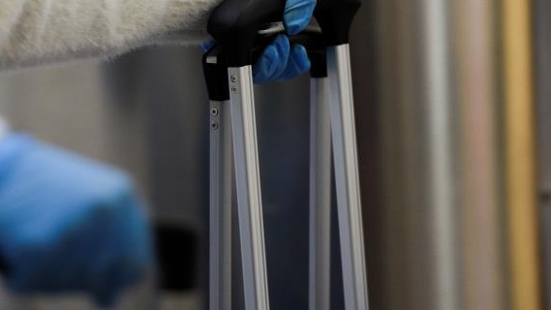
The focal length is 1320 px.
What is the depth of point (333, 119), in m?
1.249
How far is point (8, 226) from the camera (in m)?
0.720
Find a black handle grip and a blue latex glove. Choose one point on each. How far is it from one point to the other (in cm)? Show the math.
Black handle grip: pixel (270, 8), depth ≈ 115.9 cm
Blue latex glove: pixel (294, 6), depth ≈ 117.7 cm
Offset across the image ≈ 2.3 cm
Depth offset = 117.7 − 115.9 = 1.8 cm
Distance = √(offset across the image² + depth offset²) = √(2.3² + 1.8²) = 2.9 cm
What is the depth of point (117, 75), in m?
1.581
